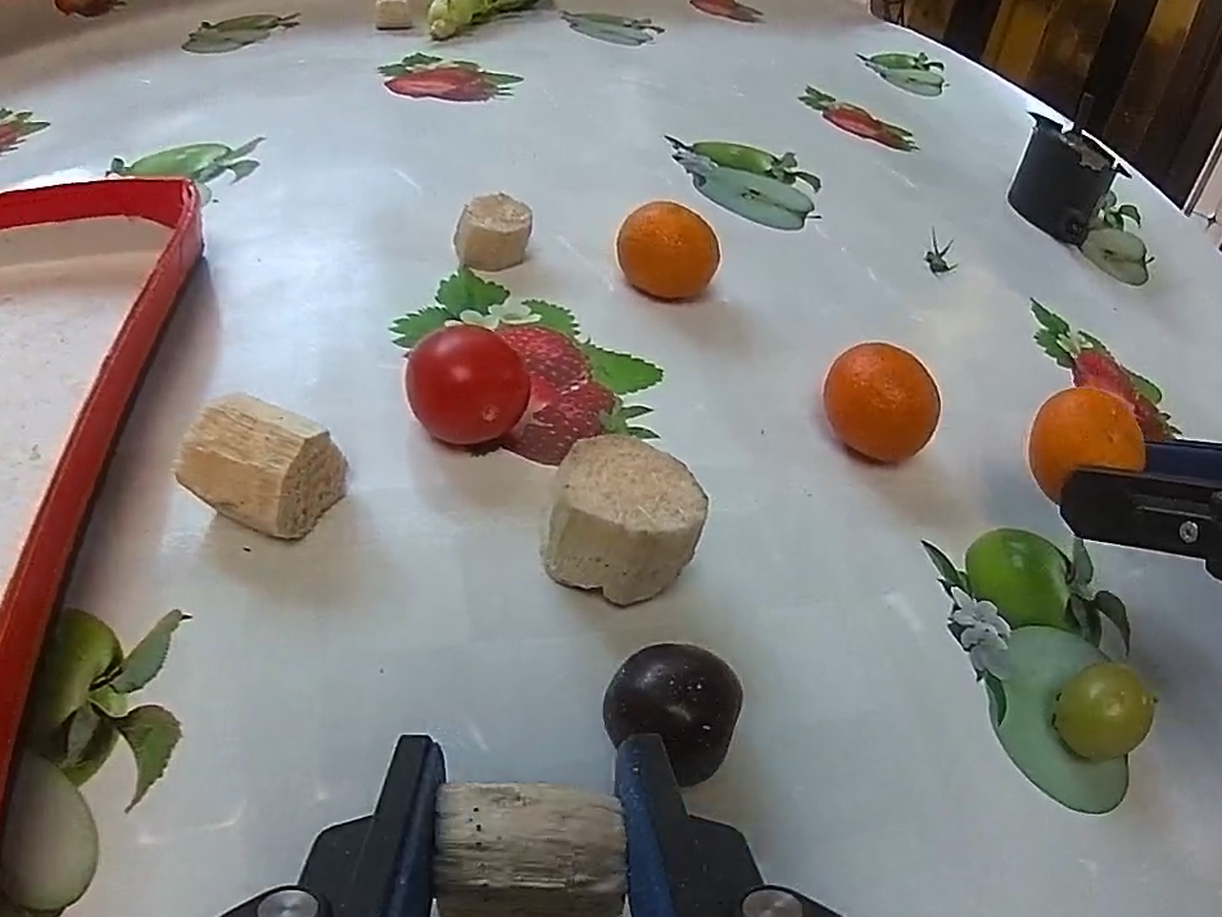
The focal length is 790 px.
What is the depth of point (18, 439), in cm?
19.3
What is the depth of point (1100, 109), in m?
1.020
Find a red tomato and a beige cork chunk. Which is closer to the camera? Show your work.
Red tomato: at (470, 387), depth ≈ 19.1 cm
Beige cork chunk: at (270, 469), depth ≈ 16.7 cm
Depths: 16.7 < 19.1
Answer: beige cork chunk
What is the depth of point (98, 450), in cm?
17.6
